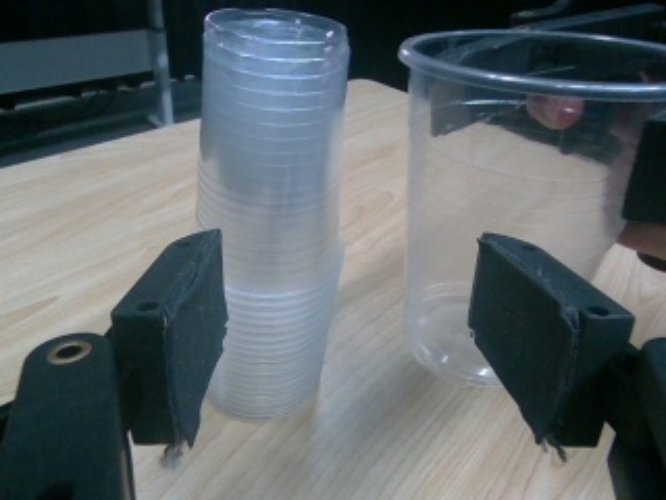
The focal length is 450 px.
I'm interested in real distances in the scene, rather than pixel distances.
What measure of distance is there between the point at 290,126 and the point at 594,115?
9.0 centimetres

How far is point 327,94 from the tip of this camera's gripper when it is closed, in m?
0.071

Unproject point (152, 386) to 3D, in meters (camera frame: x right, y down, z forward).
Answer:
(-0.029, 0.022, 0.071)

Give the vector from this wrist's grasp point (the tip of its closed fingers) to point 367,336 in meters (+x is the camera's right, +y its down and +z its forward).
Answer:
(0.018, 0.048, 0.178)

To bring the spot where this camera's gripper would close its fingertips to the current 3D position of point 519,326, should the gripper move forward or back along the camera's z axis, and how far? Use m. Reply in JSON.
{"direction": "back", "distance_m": 0.028}

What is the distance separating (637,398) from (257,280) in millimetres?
135

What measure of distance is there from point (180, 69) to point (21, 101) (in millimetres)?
722

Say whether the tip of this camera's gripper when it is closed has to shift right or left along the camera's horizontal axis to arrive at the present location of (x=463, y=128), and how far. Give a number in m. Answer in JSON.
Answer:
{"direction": "right", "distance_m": 0.025}

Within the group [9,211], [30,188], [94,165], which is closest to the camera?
[9,211]

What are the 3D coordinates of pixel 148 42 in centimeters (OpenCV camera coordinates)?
(-66.1, -74.3, 157.9)

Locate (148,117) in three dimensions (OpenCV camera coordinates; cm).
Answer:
(-77.2, -55.3, 184.8)

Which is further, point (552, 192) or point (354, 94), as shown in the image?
point (354, 94)

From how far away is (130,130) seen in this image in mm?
1765

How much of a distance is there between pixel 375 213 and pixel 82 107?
192.7 centimetres

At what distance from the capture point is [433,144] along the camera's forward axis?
0.362ft

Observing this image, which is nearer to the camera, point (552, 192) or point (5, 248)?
point (552, 192)

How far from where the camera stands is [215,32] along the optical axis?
14.3cm

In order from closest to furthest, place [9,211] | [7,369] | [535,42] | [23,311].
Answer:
[535,42] < [7,369] < [23,311] < [9,211]

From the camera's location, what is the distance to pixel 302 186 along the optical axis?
16.5cm

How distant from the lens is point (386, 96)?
67.9 cm

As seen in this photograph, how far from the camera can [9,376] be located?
234 millimetres

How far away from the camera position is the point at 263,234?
16.9 centimetres

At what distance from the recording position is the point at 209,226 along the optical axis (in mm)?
176

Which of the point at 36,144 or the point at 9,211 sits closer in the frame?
the point at 9,211

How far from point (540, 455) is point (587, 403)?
197 mm

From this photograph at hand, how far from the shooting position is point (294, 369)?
21.8cm

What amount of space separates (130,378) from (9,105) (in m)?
2.178
